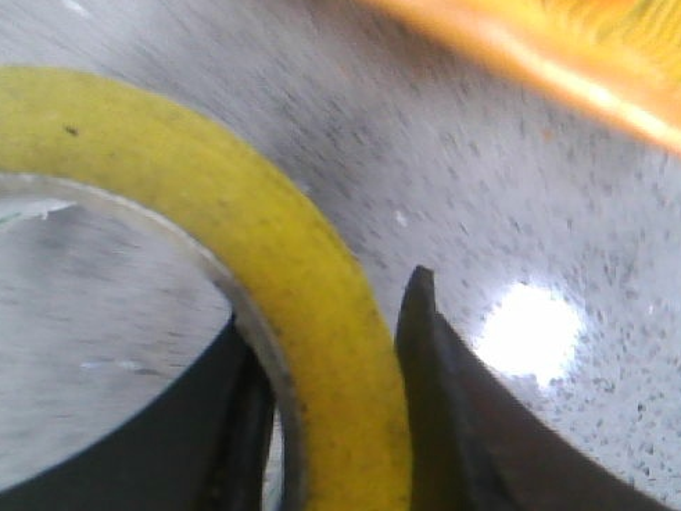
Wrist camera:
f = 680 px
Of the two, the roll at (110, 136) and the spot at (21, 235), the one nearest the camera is the roll at (110, 136).
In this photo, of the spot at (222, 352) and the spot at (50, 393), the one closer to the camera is the spot at (222, 352).
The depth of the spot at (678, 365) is 210 millimeters.
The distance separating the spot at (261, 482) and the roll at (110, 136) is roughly 55 millimeters.
